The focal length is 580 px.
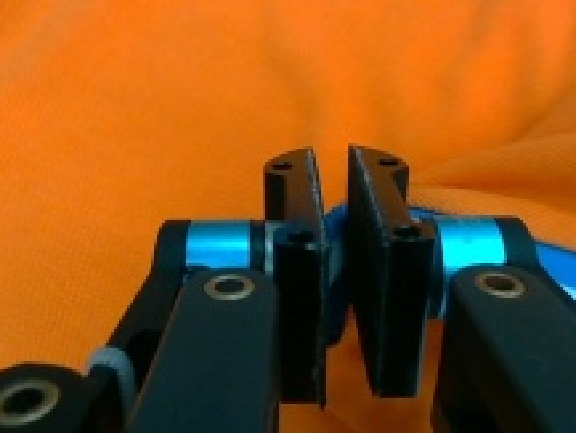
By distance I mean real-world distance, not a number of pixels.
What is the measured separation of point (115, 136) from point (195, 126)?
0.02 m

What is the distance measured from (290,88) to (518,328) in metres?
0.10

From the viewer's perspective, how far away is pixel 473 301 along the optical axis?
0.240ft

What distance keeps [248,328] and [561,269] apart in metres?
0.06

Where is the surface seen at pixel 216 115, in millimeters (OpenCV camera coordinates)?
(-19, -27, 154)

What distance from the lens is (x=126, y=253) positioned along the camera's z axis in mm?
145

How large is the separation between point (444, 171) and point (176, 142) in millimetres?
69

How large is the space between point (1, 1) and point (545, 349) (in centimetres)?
17.8

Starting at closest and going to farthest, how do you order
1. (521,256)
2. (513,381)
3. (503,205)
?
(513,381) → (521,256) → (503,205)

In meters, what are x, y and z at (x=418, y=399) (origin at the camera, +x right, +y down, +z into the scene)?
(0.027, 0.038, 0.120)

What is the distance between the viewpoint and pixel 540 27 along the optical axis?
149 millimetres

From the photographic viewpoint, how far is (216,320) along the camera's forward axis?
69mm

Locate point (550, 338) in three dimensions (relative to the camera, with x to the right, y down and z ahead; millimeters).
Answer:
(30, 14, 66)

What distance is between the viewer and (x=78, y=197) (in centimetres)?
15.1

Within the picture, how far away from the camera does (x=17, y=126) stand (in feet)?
0.52

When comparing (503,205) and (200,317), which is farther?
(503,205)

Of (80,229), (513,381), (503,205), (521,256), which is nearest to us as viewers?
(513,381)

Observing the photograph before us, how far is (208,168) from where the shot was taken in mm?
149

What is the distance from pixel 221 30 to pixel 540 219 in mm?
98

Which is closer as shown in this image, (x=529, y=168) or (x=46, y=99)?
(x=529, y=168)

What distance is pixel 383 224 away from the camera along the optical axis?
3.38 inches

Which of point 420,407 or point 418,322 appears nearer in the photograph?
point 418,322

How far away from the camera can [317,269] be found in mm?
84
